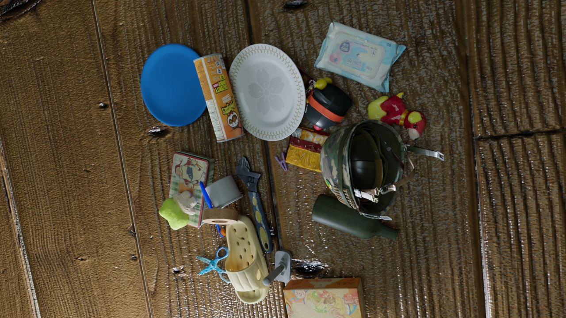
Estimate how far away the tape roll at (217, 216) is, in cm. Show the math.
Edge pixels: (202, 216), (238, 217)
Real size across the view ≈ 9.6 cm
Size in pixels = √((238 − 202)² + (217 − 216)²) = 36 px
Focal length ≈ 410 px
Distance = focal length × real size ÷ size in pixels = 410 × 9.6 ÷ 36 = 109.3 cm
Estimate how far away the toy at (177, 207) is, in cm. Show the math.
Edge pixels: (166, 220), (193, 196)
Real size across the view ≈ 9.9 cm
Size in pixels = √((193 − 166)² + (220 − 196)²) = 36 px
Distance = focal length × real size ÷ size in pixels = 410 × 9.9 ÷ 36 = 112.8 cm
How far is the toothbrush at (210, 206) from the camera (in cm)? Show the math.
Edge pixels: (199, 182), (223, 236)
Real size across the view ≈ 16.5 cm
Size in pixels = √((223 − 199)² + (236 − 182)²) = 59 px
Distance = focal length × real size ÷ size in pixels = 410 × 16.5 ÷ 59 = 114.7 cm
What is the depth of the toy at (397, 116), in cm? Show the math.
Edge pixels: (370, 102), (424, 128)
Real size across the view ≈ 13.7 cm
Size in pixels = √((424 − 370)² + (128 − 102)²) = 60 px
Distance = focal length × real size ÷ size in pixels = 410 × 13.7 ÷ 60 = 93.6 cm
